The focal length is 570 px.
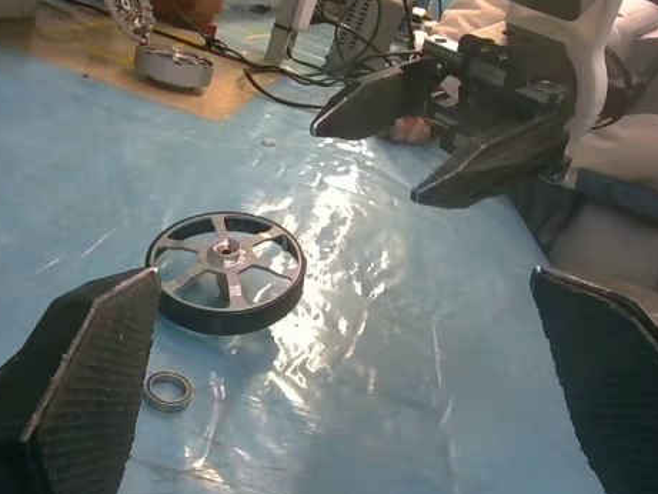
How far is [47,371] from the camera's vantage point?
63 millimetres

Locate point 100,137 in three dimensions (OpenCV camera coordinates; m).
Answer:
(-0.182, -0.087, 0.437)

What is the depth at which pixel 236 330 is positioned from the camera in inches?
10.38

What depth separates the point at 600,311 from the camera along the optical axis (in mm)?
85

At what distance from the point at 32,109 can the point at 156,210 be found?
0.604 feet

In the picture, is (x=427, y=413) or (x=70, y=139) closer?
(x=427, y=413)

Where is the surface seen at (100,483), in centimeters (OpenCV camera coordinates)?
(-3.0, 3.2, 7.3)

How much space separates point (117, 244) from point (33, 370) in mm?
261

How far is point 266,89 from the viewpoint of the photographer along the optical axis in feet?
2.37

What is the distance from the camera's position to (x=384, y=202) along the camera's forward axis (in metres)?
0.50

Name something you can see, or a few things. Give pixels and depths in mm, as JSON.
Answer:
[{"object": "spoked rotor", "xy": [224, 271], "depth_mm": 277}]

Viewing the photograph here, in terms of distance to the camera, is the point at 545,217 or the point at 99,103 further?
the point at 545,217

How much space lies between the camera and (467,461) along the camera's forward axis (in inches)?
9.64

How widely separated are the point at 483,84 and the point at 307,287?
0.496 ft

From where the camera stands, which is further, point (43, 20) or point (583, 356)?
point (43, 20)

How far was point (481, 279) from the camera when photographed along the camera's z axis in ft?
1.38

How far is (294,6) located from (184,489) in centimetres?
77.5

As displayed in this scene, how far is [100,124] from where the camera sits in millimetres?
462
